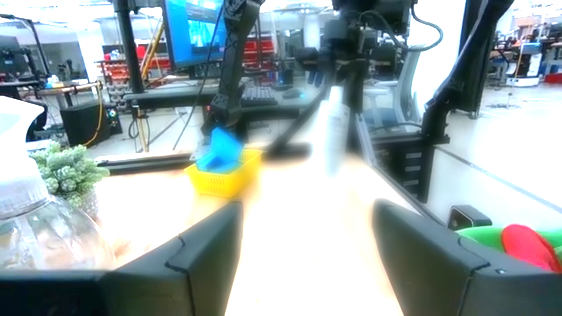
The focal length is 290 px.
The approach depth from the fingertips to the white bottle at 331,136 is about 40.3cm.
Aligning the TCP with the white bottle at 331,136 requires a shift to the right.
